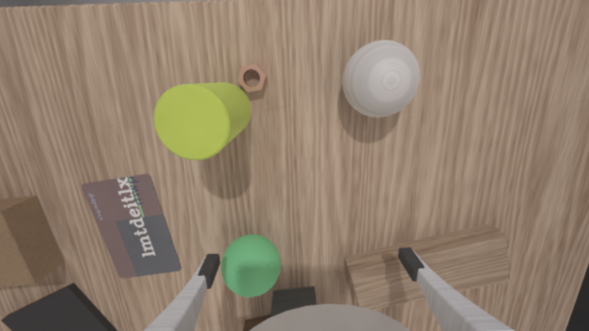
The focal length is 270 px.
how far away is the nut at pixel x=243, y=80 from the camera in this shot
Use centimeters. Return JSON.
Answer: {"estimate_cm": 17.4}
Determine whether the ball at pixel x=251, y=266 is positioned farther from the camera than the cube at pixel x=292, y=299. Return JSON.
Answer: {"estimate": false}
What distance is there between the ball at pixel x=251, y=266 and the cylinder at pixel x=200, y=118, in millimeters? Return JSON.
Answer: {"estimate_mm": 104}
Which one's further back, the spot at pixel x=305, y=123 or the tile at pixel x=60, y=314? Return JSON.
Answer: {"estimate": "tile at pixel x=60, y=314"}
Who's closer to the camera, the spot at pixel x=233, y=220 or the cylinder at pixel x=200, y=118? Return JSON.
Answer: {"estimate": "cylinder at pixel x=200, y=118"}
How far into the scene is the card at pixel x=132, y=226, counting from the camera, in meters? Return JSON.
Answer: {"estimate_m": 0.215}
